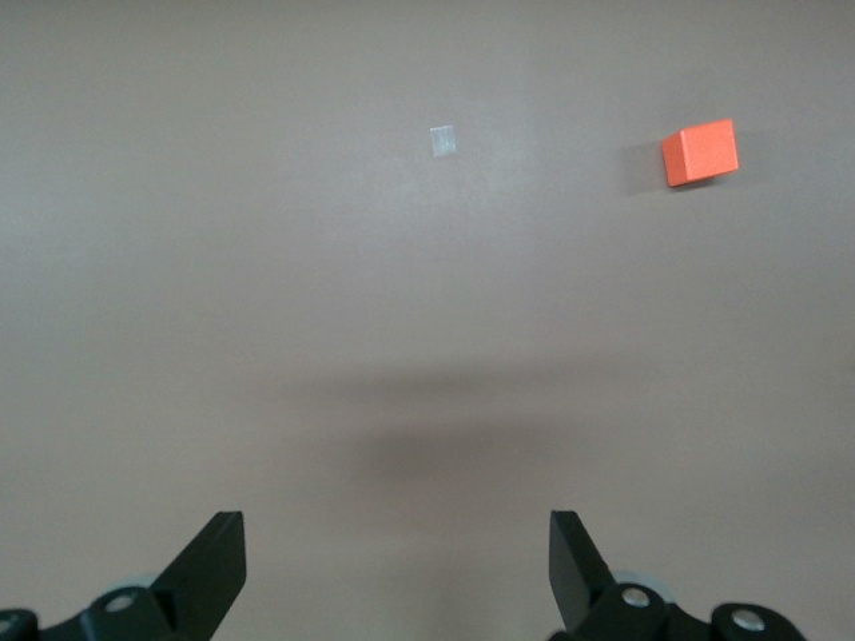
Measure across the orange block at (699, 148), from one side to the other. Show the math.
Real span ≈ 5.1 cm
Edge pixels: (694, 126), (706, 178)
Apparent span = √((706 − 694)² + (178 − 126)²) = 53 px
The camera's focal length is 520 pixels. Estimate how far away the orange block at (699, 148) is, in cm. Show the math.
Distance = focal length × real span ÷ apparent span = 520 × 5.1 ÷ 53 = 50.0 cm
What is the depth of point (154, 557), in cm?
62.2
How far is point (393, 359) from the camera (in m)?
0.579
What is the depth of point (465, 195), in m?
0.553
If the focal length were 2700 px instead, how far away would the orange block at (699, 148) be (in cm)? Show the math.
Distance = focal length × real span ÷ apparent span = 2700 × 5.1 ÷ 53 = 259.8 cm
